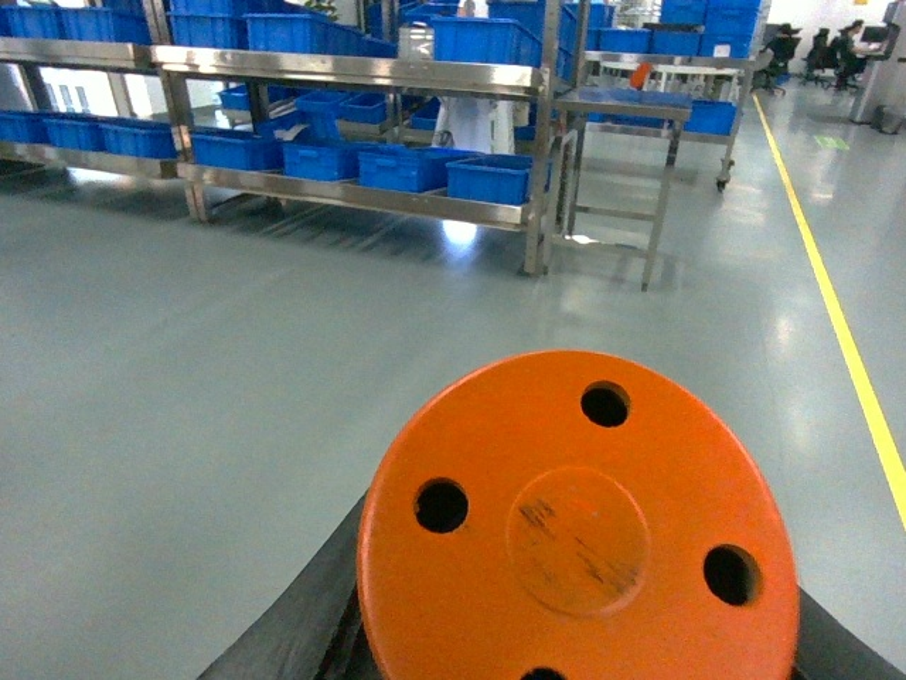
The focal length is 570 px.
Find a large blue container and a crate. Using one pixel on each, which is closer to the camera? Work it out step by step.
Large blue container: pixel (95, 24), depth ≈ 273.0 cm
Crate: pixel (479, 41), depth ≈ 217.6 cm
Comparison: 217.6 < 273.0
Closer to the camera: crate
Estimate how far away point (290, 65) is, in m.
2.46
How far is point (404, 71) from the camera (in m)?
2.30
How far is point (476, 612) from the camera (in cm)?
7.4
